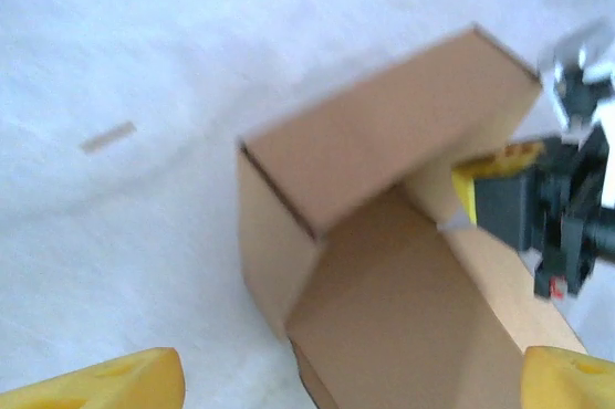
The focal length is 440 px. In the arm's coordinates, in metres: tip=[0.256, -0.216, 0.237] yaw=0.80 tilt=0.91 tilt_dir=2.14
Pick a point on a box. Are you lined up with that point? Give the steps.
Box: pixel (409, 321)
Going straight down, the gripper lands at: (255, 393)
Offset right in the image ~ 0.107 m
Offset up in the image ~ 0.049 m
Image right, in the arm's axes = (cos(yaw), sin(yaw)) = (cos(0.80), sin(0.80)) = (0.697, 0.717)
Image up, in the arm's axes = (-sin(yaw), cos(yaw)) = (-0.717, 0.697)
Move = offset right * image right + offset up * image up = 0.107 * (0.697, 0.717) + 0.049 * (-0.717, 0.697) = (0.039, 0.111) m
Target = tip + move = (0.256, -0.216) + (0.039, 0.111) = (0.295, -0.105) m
Distance to move = sqrt(0.039**2 + 0.111**2) = 0.118 m
Lined up (within 0.02 m)? 0.118 >= 0.02, so no
